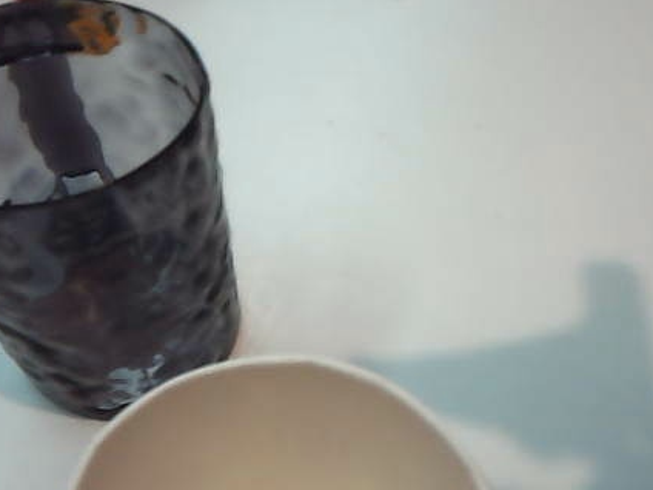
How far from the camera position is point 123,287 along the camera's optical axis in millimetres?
169

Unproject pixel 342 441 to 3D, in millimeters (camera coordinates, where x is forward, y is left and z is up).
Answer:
(139, -3, -40)

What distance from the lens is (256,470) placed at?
0.15 meters

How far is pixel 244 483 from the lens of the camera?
0.15 meters

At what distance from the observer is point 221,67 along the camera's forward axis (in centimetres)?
33.1

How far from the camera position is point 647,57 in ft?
1.11

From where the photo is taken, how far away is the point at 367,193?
0.28 m

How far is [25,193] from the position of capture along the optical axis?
0.732 ft

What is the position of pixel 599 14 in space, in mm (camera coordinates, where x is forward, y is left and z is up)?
(362, -138, 116)

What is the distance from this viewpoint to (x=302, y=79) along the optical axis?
326mm

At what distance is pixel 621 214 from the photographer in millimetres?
274

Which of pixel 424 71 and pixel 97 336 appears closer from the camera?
pixel 97 336

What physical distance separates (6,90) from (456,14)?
0.23 meters

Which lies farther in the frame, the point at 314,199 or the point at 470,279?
the point at 314,199

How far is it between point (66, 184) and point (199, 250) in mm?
75

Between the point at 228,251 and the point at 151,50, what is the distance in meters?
0.06

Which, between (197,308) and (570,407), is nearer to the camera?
(197,308)

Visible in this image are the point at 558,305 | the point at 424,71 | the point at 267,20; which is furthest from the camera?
the point at 267,20

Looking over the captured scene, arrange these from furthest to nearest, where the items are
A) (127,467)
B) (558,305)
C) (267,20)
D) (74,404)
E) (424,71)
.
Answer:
(267,20) > (424,71) > (558,305) > (74,404) > (127,467)

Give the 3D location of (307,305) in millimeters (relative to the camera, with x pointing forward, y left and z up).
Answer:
(244, 7, -21)

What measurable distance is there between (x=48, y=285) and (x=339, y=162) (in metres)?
0.15

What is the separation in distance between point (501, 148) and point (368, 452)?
192 millimetres

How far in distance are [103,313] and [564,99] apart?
0.23 meters
